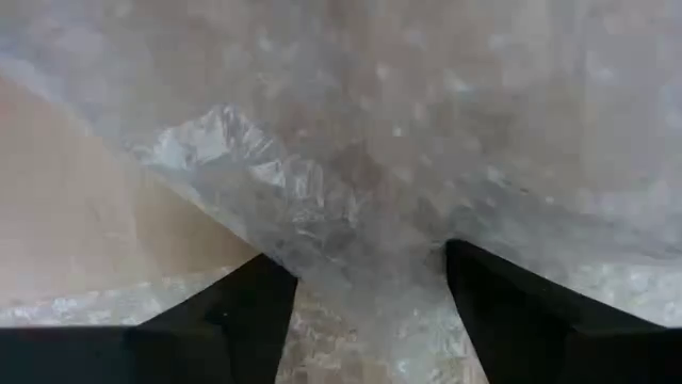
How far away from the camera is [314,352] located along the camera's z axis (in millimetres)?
98

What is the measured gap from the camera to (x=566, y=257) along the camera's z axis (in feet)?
0.32

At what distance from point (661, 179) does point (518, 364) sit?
0.216 feet

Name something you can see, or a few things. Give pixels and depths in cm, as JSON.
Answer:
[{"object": "bubble wrap", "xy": [357, 229], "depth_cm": 9.3}]

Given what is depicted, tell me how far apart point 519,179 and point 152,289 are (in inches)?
4.11

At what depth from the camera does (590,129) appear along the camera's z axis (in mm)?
89

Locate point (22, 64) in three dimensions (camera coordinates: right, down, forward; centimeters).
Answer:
(-8.0, -3.2, 8.5)

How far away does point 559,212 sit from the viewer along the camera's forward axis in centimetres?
9.3

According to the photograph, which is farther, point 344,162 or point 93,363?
point 344,162

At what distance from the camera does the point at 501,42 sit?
82 millimetres

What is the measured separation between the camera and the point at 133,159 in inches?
3.45

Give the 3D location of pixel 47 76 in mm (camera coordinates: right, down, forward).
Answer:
(-73, -29, 83)

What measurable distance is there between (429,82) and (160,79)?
0.217 ft

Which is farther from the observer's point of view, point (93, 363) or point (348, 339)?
point (348, 339)

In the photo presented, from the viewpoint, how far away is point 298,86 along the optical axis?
0.08 meters

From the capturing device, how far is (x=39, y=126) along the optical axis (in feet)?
0.28
